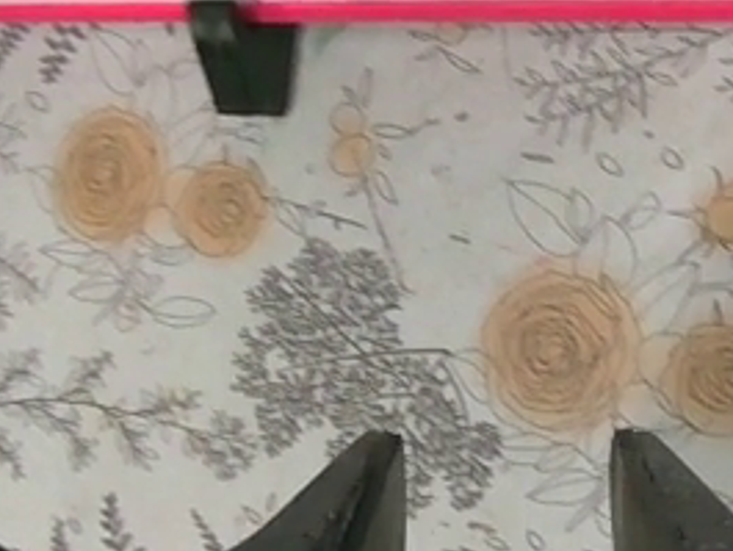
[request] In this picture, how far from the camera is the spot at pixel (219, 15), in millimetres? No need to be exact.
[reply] 303 mm
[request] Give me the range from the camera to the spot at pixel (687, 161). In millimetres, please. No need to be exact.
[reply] 281 mm
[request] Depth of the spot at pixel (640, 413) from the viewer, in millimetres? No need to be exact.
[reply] 280 mm
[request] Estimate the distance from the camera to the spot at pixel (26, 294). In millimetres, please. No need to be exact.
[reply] 369 mm
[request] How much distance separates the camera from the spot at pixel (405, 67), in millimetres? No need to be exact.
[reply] 318 mm
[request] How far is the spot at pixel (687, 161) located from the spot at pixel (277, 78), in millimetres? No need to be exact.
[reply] 112 mm
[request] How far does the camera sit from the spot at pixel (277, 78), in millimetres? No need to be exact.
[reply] 325 mm
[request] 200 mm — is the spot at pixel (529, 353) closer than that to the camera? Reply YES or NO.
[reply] NO
